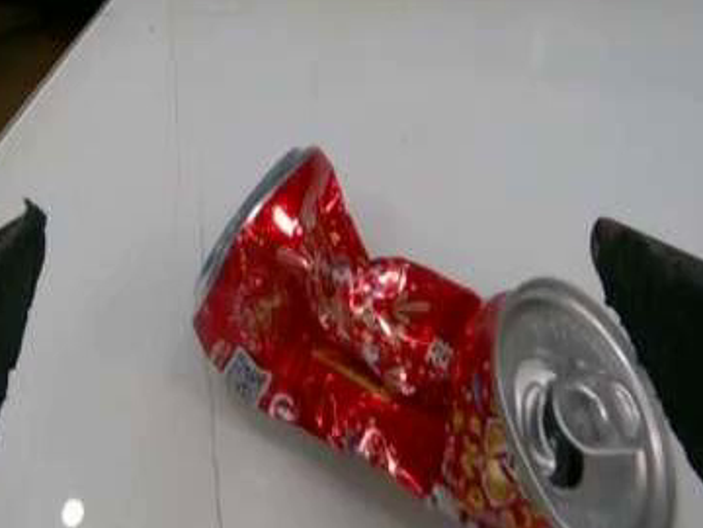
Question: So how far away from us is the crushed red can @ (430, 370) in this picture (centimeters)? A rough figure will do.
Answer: 18 cm

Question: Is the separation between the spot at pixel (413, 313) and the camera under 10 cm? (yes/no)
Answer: no

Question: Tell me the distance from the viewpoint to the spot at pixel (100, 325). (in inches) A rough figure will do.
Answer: 8 in

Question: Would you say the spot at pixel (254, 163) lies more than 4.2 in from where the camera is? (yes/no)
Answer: yes

